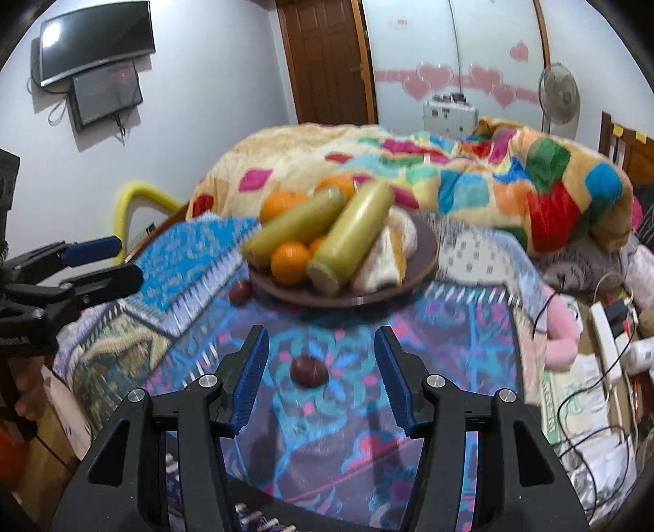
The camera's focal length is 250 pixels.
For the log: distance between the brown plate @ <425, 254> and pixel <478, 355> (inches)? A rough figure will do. 4 inches
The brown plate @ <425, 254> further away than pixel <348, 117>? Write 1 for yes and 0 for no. 0
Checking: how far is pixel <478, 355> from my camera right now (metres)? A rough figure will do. 0.15 metres
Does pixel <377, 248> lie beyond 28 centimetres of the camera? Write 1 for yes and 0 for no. 0
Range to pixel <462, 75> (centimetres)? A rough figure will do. 122 centimetres
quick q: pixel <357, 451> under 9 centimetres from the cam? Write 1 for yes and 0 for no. 0
